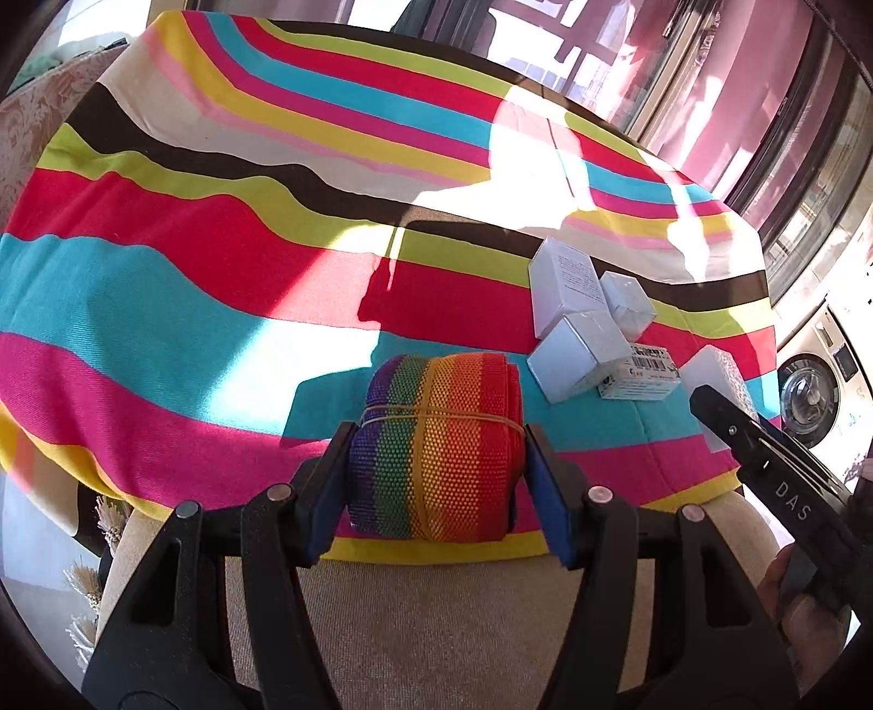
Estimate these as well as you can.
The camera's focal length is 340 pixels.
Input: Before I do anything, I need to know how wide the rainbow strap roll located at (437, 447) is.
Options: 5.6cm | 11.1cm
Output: 5.6cm
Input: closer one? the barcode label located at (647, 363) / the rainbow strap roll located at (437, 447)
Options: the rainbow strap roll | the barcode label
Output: the rainbow strap roll
